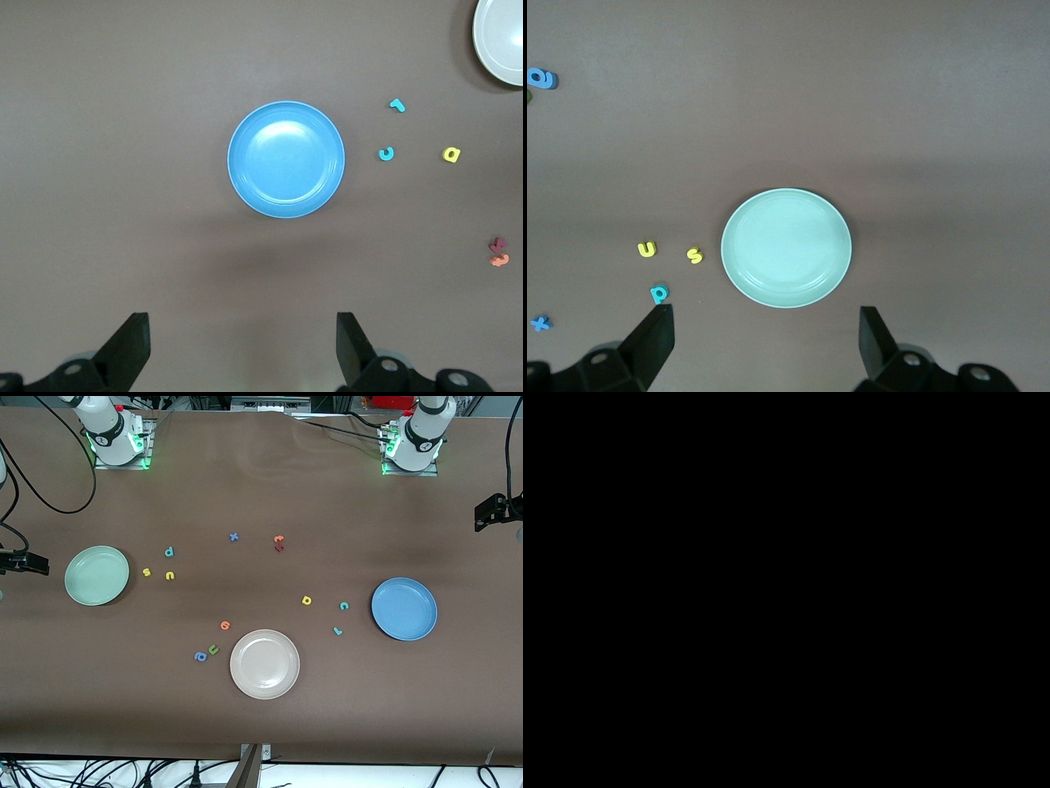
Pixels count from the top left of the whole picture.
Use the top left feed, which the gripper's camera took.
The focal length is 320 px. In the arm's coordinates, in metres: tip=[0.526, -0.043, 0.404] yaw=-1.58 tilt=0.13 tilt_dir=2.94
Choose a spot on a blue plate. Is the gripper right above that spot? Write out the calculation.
Blue plate: pixel (286, 160)
Where the gripper would land: (264, 185)
Error right in the picture ≈ 0.040 m
Error up in the picture ≈ 0.042 m
Picture right, in the arm's axes = (cos(yaw), sin(yaw)) = (cos(-1.58), sin(-1.58)) = (-0.009, -1.000)
Picture up, in the arm's axes = (-sin(yaw), cos(yaw)) = (1.000, -0.009)
Move = error right · picture right + error up · picture up = 0.040 · (-0.009, -1.000) + 0.042 · (1.000, -0.009) = (0.042, -0.040) m
Target = tip + move = (0.526, -0.043) + (0.042, -0.040) = (0.568, -0.083) m
Length of the move = √(0.042² + (-0.040)²) = 0.058 m
Lined up (within 0.02 m)? 0.058 ≥ 0.02, so no
